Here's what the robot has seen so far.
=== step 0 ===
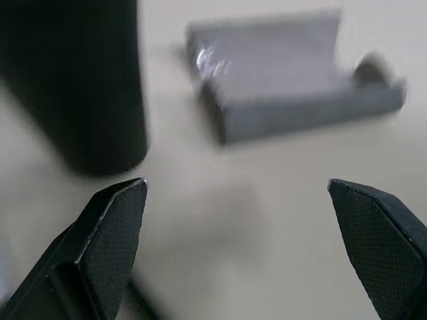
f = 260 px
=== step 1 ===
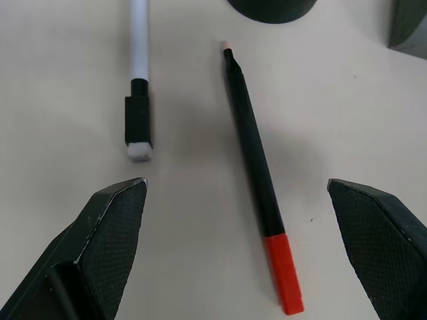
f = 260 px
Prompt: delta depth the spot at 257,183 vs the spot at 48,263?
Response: Around 0.070 m, I think.

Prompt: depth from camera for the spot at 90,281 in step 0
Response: It's 0.059 m away.

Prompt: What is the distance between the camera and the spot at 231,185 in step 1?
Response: Roughly 0.136 m from the viewpoint.

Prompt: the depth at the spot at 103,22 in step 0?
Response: About 0.096 m.

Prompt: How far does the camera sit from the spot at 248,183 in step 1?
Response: Its depth is about 0.137 m.

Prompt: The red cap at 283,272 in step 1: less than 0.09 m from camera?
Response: No

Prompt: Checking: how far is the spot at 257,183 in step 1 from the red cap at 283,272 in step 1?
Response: Straight line: 0.043 m.

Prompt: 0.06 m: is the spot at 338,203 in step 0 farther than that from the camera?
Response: Yes

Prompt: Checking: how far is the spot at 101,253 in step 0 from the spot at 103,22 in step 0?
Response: It's about 0.082 m.

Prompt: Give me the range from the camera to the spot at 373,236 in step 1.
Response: Roughly 0.073 m from the viewpoint.

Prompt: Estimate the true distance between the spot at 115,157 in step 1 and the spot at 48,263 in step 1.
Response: 0.081 m

